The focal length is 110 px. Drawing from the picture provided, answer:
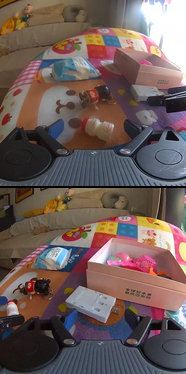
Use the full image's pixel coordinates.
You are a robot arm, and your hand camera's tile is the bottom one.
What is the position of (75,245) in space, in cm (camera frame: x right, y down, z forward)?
(-7.9, -15.7, 45.4)

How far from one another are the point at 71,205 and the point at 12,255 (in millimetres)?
956

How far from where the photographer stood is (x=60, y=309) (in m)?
0.189

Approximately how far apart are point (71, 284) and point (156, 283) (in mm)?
181

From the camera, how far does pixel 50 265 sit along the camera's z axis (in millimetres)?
287

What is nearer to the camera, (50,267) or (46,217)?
(50,267)

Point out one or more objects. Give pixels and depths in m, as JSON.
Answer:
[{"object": "bottle", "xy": [11, 309], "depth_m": 0.147}, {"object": "grey-white USB hub", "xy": [90, 304], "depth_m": 0.176}, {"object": "open pink box", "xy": [135, 285], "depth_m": 0.174}]

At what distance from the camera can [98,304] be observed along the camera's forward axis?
0.175 metres

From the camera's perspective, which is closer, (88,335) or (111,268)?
(88,335)

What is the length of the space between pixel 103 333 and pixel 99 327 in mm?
11

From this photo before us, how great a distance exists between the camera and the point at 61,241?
47.2 cm

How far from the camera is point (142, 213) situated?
0.856m

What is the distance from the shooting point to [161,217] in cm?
60.9

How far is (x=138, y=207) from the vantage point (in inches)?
40.39

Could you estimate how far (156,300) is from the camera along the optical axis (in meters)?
0.171

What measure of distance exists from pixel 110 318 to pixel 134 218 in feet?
1.848

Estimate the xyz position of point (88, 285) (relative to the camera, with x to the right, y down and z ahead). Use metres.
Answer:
(-0.009, 0.009, 0.225)

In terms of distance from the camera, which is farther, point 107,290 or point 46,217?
point 46,217
